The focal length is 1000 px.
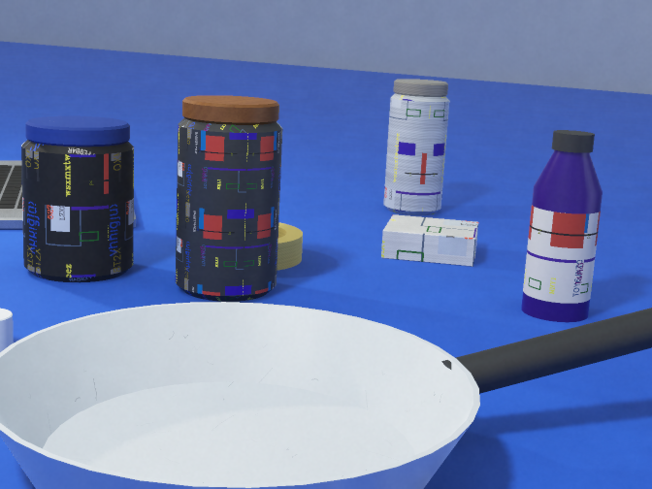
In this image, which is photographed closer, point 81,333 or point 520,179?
point 81,333

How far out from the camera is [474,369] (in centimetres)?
52.1

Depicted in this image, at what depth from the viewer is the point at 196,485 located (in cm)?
37.3

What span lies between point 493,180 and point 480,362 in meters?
0.89

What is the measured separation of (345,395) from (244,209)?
0.710 ft

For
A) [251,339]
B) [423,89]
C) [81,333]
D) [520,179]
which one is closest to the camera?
[81,333]

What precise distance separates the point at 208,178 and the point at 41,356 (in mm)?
244

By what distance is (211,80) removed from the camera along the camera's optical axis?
2935 mm

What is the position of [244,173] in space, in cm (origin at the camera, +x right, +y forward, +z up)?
(-6.0, 73.4, 5.3)

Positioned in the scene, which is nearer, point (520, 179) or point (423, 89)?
point (423, 89)

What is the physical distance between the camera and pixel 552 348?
53.3cm

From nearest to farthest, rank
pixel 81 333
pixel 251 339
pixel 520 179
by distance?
pixel 81 333, pixel 251 339, pixel 520 179

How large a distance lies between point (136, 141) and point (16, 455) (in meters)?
1.21

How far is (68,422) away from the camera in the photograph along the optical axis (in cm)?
52.0

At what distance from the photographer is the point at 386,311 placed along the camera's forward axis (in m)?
0.76

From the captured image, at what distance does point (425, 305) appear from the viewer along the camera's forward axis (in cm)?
77.8

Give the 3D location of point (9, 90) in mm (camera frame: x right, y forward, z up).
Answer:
(-737, 2308, 358)

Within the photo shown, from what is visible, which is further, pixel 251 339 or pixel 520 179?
pixel 520 179

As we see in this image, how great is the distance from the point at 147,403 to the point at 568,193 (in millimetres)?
353

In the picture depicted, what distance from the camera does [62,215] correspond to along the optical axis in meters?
0.77

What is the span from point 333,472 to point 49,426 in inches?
5.82

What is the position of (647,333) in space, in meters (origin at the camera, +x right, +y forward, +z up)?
(0.176, 0.547, -0.049)

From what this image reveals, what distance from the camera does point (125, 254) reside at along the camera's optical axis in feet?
2.65
